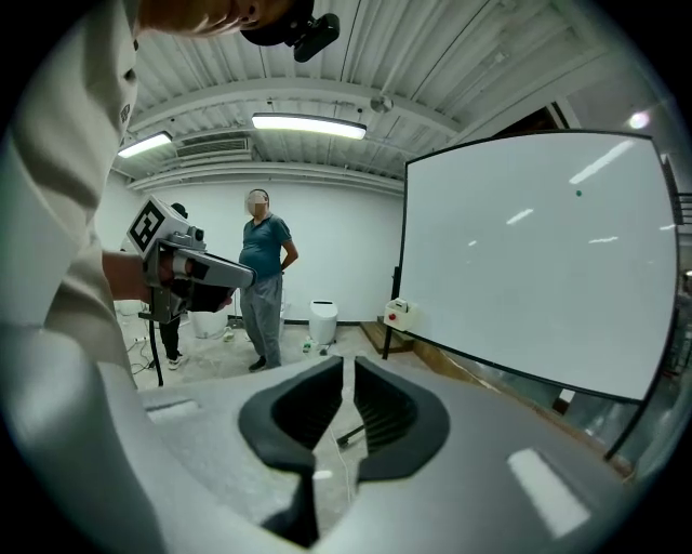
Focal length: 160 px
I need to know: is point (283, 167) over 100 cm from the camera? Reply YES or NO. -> YES
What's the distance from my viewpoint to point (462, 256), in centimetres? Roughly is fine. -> 56 cm
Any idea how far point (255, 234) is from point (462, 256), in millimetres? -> 1450 mm
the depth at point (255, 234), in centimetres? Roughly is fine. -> 127 cm
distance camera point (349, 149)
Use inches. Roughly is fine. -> 85 in
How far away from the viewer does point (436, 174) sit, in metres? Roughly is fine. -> 0.62 m
